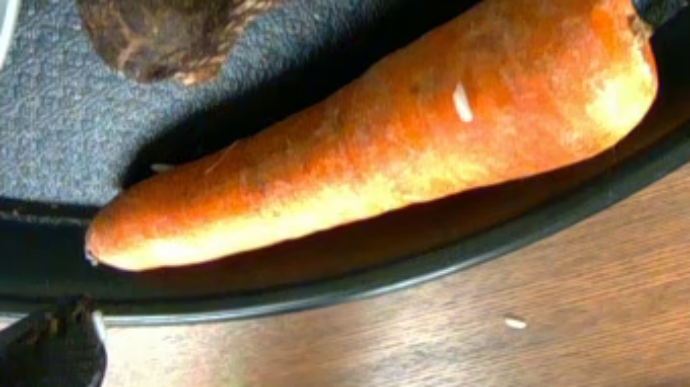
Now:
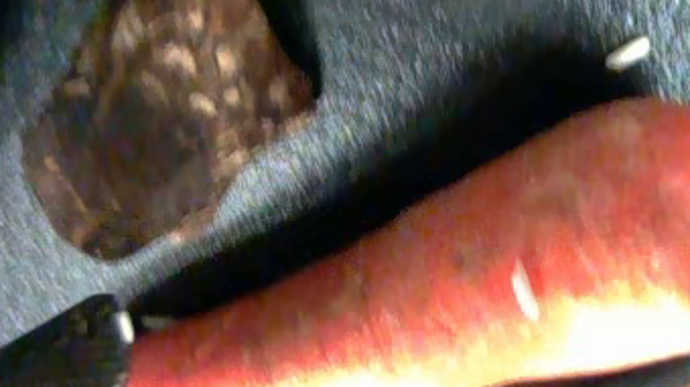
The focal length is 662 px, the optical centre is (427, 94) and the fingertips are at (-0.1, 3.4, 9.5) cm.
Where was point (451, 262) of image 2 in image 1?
[409, 89]
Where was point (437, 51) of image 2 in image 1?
out of view
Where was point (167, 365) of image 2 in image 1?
[176, 190]
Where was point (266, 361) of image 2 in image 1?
[260, 178]
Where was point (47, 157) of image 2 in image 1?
out of view
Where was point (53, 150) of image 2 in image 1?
out of view
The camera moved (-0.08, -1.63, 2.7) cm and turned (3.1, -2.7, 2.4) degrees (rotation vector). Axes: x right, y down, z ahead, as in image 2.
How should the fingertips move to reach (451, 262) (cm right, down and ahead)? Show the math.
Same point in image 1: (409, 89)
Lens distortion: small
With the camera's turn undone = (409, 89) rotated by (-3.1, 2.7, -2.4) degrees = (441, 125)
Shift in y = 125 - 262 = -137 px
Pixels from centre = 125 - 94 = 31 px
Depth = (focal length × move down - pixels from centre × move ahead) / shift = (662 × (-1.63) - 31 × 2.7) / (-137) = (-1079.06 - 83.7) / (-137) = -1162.76 / (-137) = 8.5 cm
Right of the camera = (x - centre x) × depth / focal length = (451 - 427) × 8.5 / 662 = 0.3 cm
Down from the camera = (y - centre y) × depth / focal length = (262 - 94) × 8.5 / 662 = 2.2 cm
Offset = (right, down, depth) - fingertips = (0.3, 2.2, 8.5) - (-0.1, 3.4, 9.5) = (0.4, -1.2, -1.0) cm
Between the fingers? maybe
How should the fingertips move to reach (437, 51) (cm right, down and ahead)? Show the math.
Same point in image 1: out of view, so can't triangulate
Depth by eye ≈ 9.3 cm
Right of the camera = (x - centre x) × depth / focal length = (437 - 427) × 9.3 / 662 = 0.1 cm
Down from the camera = (y - centre y) × depth / focal length = (51 - 94) × 9.3 / 662 = -0.6 cm
Offset = (right, down, depth) - fingertips = (0.1, -0.6, 9.3) - (-0.1, 3.4, 9.5) = (0.2, -4.0, -0.2) cm
Between the fingers? no
